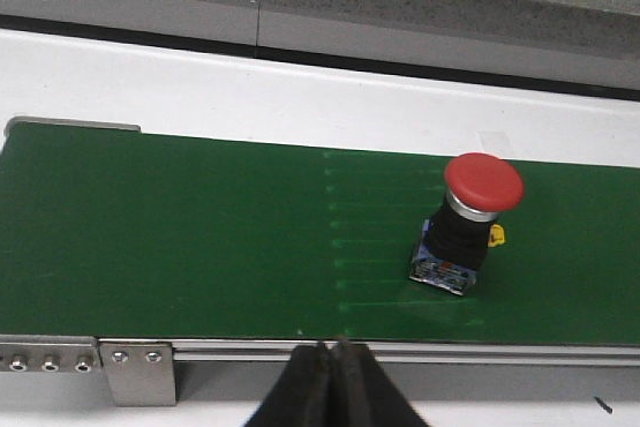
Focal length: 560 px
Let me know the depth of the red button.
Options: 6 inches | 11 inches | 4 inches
11 inches

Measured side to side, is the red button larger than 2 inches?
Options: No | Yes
No

